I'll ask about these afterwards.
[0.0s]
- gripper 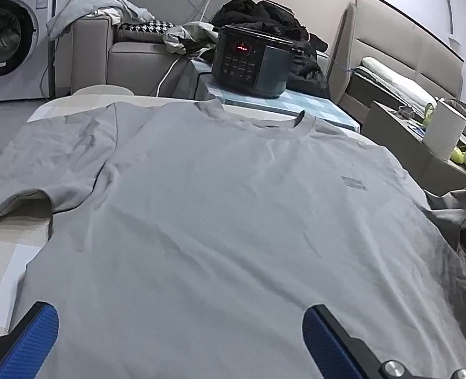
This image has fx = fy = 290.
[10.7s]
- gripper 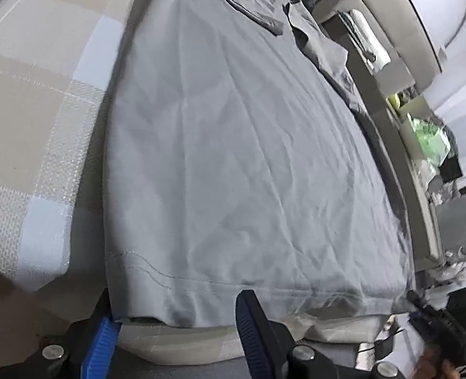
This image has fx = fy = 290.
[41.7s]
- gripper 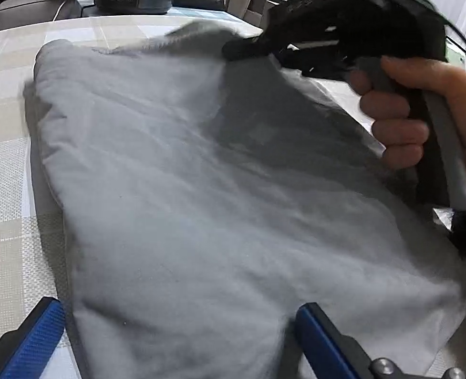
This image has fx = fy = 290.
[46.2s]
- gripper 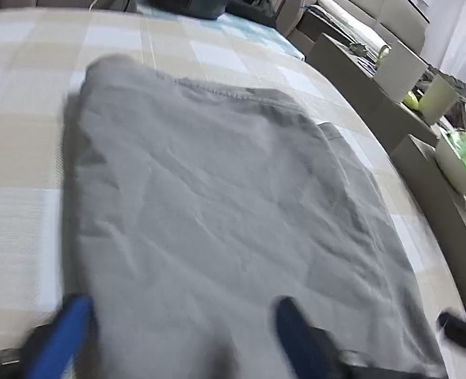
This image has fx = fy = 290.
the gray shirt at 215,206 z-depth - 0.197 m
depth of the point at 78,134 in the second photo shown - 0.141 m
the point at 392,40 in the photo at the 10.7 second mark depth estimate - 2.776 m
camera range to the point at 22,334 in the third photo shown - 0.071 m
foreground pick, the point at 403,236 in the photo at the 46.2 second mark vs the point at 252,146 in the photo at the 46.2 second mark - the point at 252,146 in the photo at the 46.2 second mark
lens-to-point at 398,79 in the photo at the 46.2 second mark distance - 0.622 m
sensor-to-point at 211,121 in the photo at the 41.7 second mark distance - 0.210 m
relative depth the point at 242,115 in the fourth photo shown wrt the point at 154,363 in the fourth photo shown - 0.154 m
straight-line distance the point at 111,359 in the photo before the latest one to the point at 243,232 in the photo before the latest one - 0.088 m
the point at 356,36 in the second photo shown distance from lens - 2.412 m
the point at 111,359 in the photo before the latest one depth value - 0.087 m
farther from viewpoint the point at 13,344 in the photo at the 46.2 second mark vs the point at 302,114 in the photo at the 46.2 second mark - the point at 302,114 in the photo at the 46.2 second mark
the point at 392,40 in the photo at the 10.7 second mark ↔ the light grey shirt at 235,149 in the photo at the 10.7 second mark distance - 3.637 m
